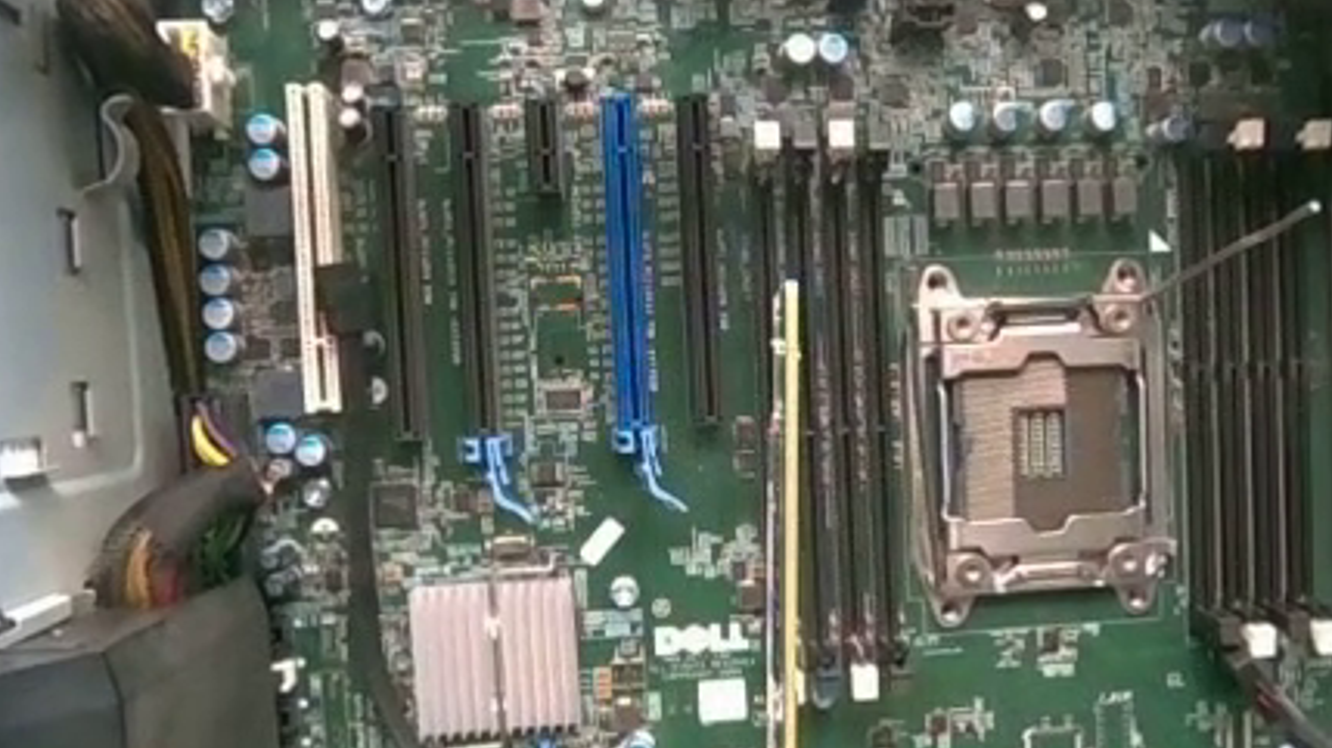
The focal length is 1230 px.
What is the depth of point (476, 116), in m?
0.33
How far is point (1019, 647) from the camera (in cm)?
35.5
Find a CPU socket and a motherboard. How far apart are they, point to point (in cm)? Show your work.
CPU socket: pixel (1035, 392), depth: about 34.9 cm
Motherboard: pixel (638, 197), depth: about 33.4 cm
Offset in the image plane: about 12.4 cm
Depth offset = 34.9 - 33.4 = 1.5 cm
Distance = sqrt(offset in the image plane^2 + depth offset^2) = sqrt(12.4^2 + 1.5^2) = 12.5 cm
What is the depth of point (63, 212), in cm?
26.9
